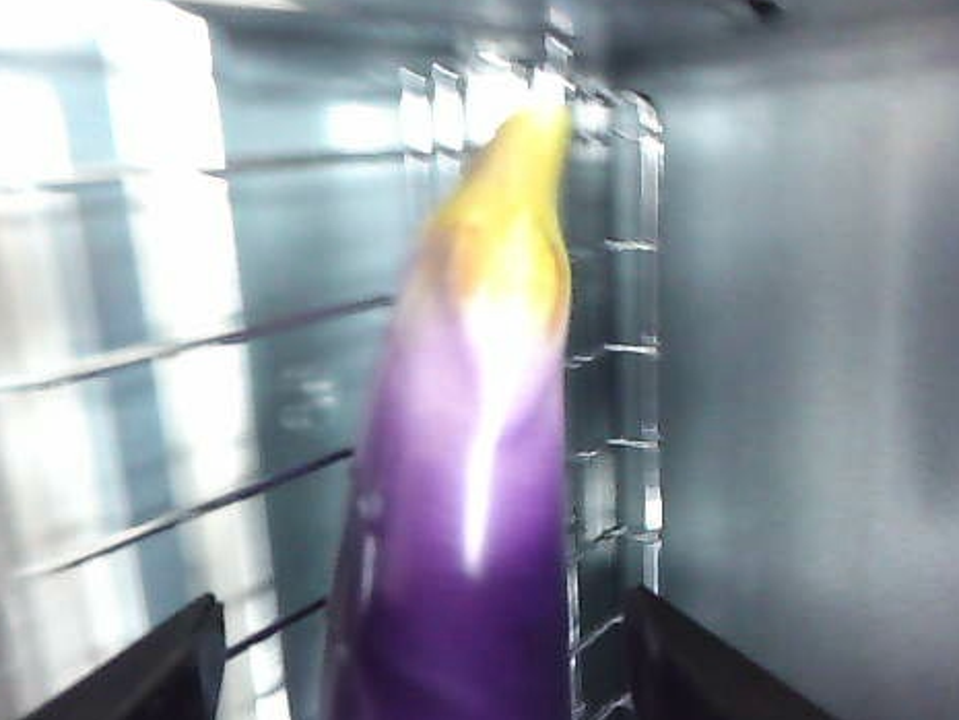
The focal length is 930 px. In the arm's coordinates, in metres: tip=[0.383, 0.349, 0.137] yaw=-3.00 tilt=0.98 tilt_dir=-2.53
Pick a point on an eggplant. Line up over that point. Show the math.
Eggplant: at (469, 588)
Where the gripper would land: (18, 549)
Gap right in the picture ≈ -0.019 m (measured in the arm's xy plane; from this camera angle, the point appears right of the landing spot)
Gap up in the picture ≈ 0.009 m (measured in the arm's xy plane; from this camera angle, the point appears below the landing spot)
Picture right, in the arm's axes = (cos(yaw), sin(yaw)) = (cos(-3.00), sin(-3.00)) = (-0.990, -0.141)
Picture up, in the arm's axes = (-sin(yaw), cos(yaw)) = (0.141, -0.990)
Move = gap right × picture right + gap up × picture up = -0.019 × (-0.990, -0.141) + 0.009 × (0.141, -0.990) = (0.020, -0.006) m
New position = tip + move = (0.383, 0.349) + (0.020, -0.006) = (0.403, 0.343) m
Length of the move = √(0.020² + (-0.006)²) = 0.021 m
Lined up already (within 0.02 m)? 0.021 ≥ 0.02, so no
